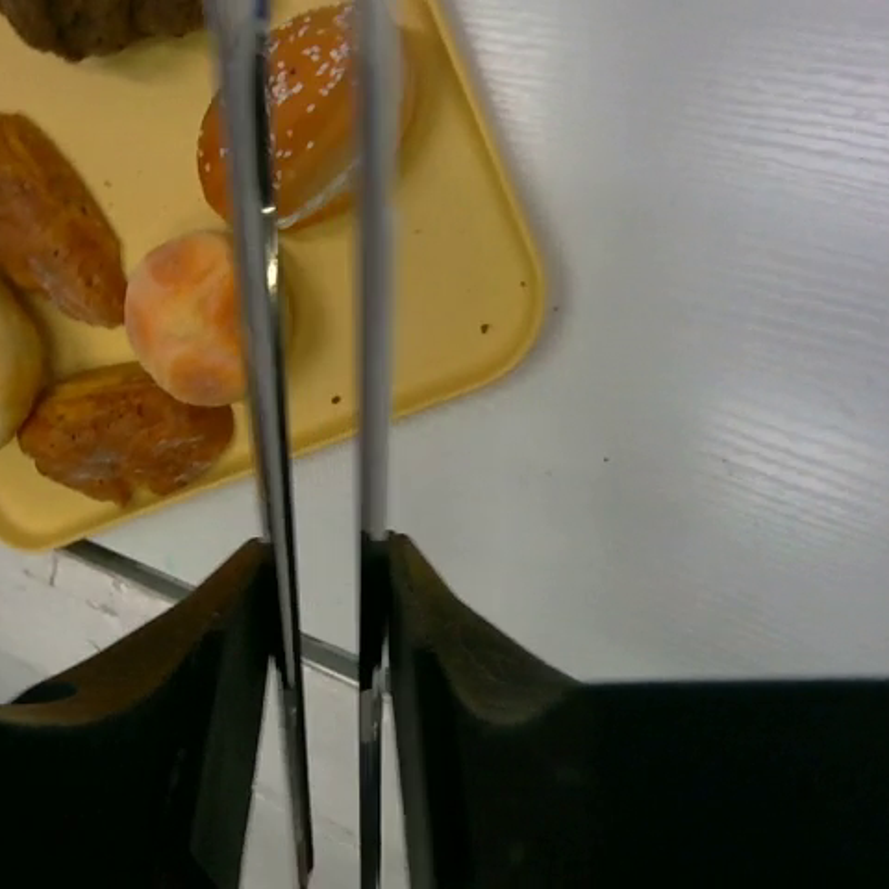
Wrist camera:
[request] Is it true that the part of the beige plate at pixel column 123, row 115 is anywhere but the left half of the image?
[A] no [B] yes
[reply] [A]
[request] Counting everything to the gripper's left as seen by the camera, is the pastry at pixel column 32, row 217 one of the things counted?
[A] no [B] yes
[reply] [B]
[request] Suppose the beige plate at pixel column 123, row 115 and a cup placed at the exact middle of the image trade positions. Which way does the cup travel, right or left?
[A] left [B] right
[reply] [A]
